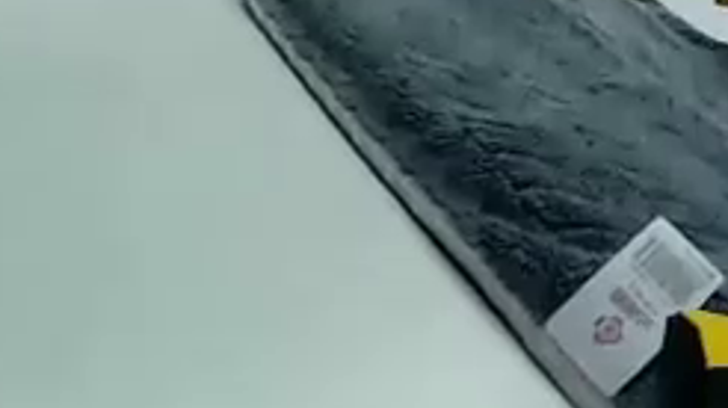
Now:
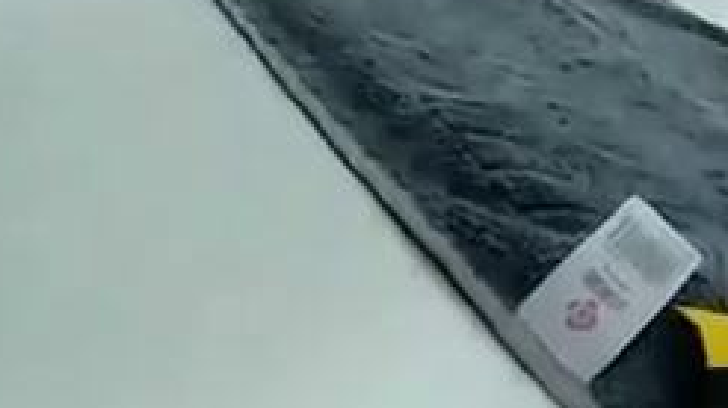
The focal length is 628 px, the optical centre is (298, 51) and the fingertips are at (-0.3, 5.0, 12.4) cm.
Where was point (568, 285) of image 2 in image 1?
[595, 302]
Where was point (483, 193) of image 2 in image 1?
[514, 211]
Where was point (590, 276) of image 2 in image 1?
[616, 293]
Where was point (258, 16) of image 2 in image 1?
[294, 33]
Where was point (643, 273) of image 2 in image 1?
[667, 292]
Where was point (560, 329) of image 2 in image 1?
[587, 344]
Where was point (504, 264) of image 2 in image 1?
[535, 281]
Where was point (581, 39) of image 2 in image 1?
[607, 63]
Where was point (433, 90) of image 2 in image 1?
[466, 110]
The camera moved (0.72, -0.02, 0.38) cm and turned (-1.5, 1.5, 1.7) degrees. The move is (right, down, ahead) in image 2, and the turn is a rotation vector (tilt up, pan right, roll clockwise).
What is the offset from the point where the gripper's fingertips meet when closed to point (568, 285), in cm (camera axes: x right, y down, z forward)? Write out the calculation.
Same point in image 1: (595, 302)
Lens distortion: too large to triangulate
Depth ~ 15.1 cm
Right of the camera ~ 7.3 cm
Down from the camera ~ 6.4 cm
Offset = (right, down, depth) - fingertips = (7.3, 6.4, 15.1) - (-0.3, 5.0, 12.4) = (7.6, 1.4, 2.7) cm
Between the fingers? no
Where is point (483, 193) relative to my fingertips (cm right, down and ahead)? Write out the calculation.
Same point in image 1: (514, 211)
Lens distortion: too large to triangulate
Depth ~ 18.5 cm
Right of the camera ~ 5.7 cm
Down from the camera ~ 4.4 cm
Offset = (right, down, depth) - fingertips = (5.7, 4.4, 18.5) - (-0.3, 5.0, 12.4) = (6.0, -0.6, 6.1) cm
Between the fingers? no
